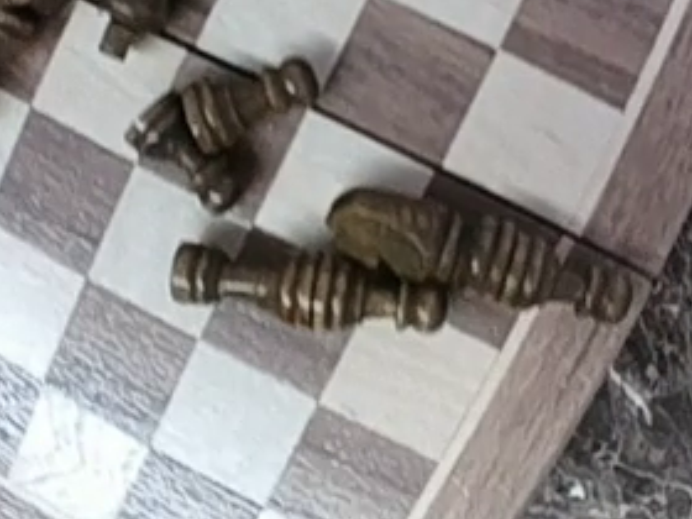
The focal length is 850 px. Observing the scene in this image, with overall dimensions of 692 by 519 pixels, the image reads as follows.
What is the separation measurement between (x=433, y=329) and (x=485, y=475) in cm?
4.0

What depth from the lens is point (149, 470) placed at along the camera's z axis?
0.197 meters

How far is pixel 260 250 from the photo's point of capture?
0.615 feet

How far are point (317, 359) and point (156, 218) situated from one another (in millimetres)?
48

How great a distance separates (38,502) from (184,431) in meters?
0.047

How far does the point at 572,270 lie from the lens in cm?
17.0

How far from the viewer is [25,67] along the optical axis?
18.9cm

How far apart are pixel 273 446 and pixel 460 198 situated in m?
0.071

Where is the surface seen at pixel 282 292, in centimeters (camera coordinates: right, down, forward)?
(-1.3, 0.7, 17.3)

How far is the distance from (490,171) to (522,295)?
0.029m

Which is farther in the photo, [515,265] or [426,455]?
[426,455]

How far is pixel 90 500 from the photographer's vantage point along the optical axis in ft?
0.656

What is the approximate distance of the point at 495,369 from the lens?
185 mm

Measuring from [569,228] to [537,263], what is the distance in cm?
1.8

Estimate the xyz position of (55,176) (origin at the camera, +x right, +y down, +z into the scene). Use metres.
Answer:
(-0.069, -0.019, 0.191)

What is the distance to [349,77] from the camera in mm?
181

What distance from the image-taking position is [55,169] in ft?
0.627

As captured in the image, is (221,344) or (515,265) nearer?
(515,265)

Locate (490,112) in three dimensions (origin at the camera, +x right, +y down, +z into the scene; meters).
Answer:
(0.031, -0.032, 0.179)

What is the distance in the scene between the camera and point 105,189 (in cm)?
19.0
